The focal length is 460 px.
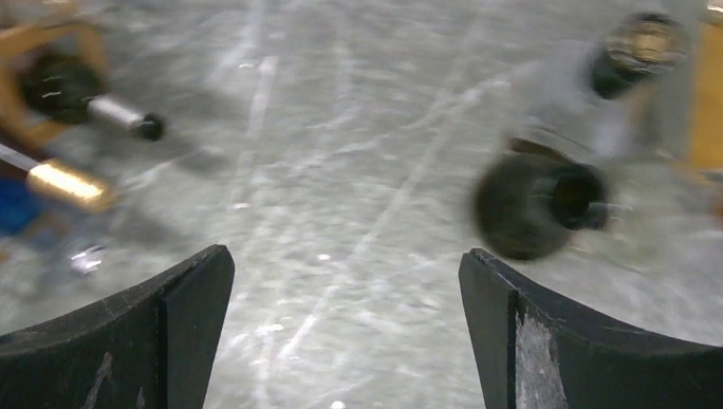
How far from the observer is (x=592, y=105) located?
26.8 centimetres

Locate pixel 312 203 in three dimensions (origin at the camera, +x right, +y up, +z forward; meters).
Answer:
(-0.055, 0.001, 0.510)

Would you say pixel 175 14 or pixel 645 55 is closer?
pixel 645 55

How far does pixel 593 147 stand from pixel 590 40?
237mm

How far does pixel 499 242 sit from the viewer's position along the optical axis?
0.30 metres

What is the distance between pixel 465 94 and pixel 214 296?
0.41 m

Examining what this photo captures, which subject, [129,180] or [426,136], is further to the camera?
[129,180]

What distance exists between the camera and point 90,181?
409mm

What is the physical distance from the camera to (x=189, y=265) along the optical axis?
4.83 inches

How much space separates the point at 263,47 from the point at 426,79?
0.631 feet

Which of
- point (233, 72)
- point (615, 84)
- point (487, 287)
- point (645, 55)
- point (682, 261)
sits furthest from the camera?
point (233, 72)

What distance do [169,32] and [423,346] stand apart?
468 mm

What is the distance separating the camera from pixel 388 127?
0.50 m

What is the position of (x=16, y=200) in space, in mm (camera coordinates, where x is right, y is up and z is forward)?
(-389, 5, 513)

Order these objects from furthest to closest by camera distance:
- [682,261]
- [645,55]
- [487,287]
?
[682,261] → [645,55] → [487,287]

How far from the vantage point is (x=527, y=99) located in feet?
1.57

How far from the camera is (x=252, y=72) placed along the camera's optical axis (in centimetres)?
53.0

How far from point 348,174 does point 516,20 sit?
244 mm

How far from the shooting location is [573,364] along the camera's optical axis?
70mm

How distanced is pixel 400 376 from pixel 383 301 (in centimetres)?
8.0

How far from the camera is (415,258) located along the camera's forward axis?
48.9cm

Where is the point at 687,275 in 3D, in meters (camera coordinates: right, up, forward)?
(0.322, -0.070, 0.448)

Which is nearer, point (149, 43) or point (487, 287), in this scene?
point (487, 287)
